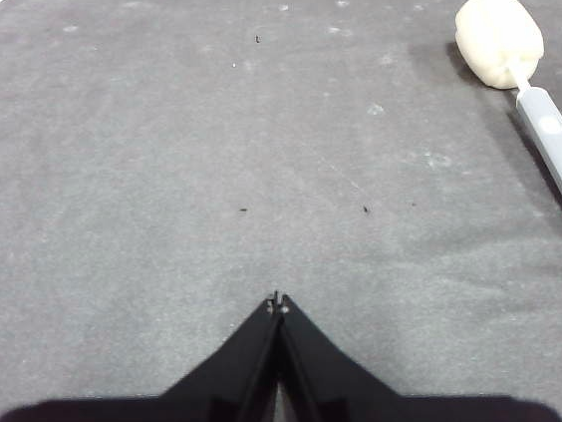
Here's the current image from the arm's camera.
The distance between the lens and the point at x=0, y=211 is 28.5 cm.
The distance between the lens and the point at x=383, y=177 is 28.7 cm.
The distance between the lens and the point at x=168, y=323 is 21.6 cm.
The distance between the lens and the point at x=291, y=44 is 44.6 cm.
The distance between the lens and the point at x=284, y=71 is 40.5 cm.
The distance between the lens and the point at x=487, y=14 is 34.9 cm.
